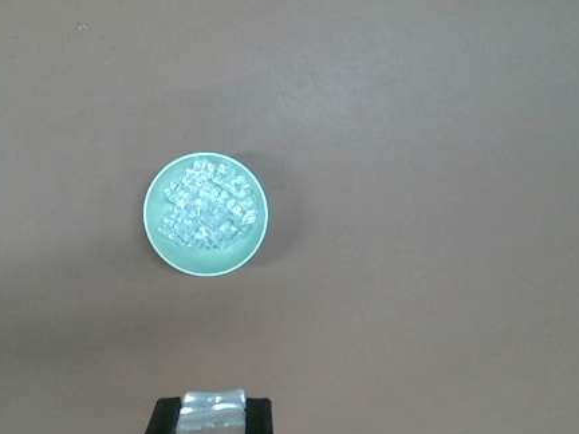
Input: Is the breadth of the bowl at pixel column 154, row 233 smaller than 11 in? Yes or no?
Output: Yes
